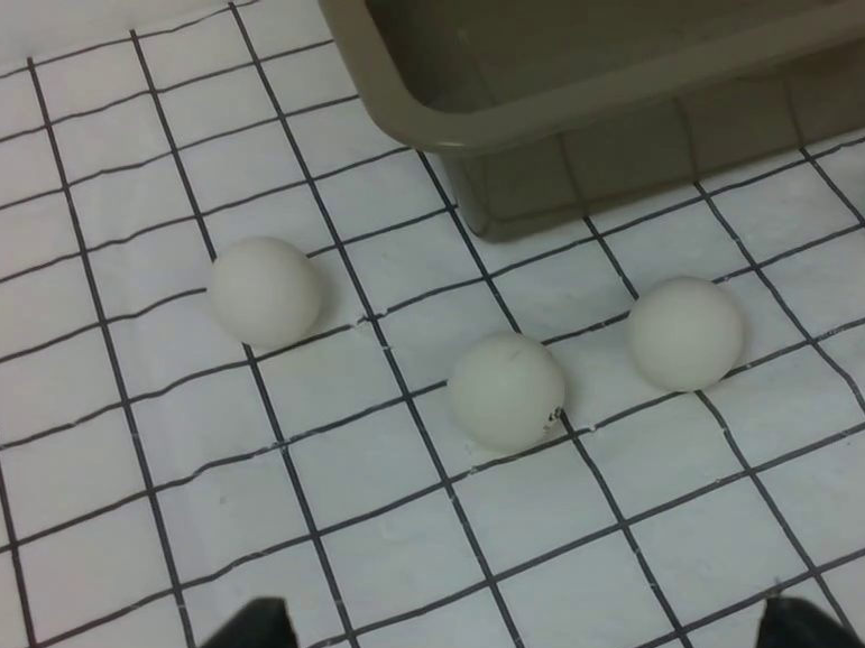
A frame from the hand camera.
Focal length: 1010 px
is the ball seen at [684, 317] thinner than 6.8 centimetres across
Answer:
Yes.
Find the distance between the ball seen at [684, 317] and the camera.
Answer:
Approx. 34.3 centimetres.
